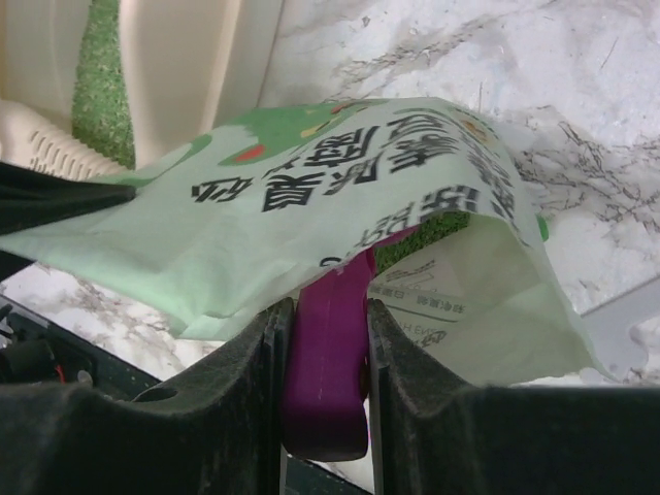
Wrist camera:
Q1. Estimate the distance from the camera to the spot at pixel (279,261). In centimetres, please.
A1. 14.1

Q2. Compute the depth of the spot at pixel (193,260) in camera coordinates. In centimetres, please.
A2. 15.7

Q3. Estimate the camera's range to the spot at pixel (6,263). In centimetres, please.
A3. 18.1

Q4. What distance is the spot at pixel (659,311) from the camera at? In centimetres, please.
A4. 28.9

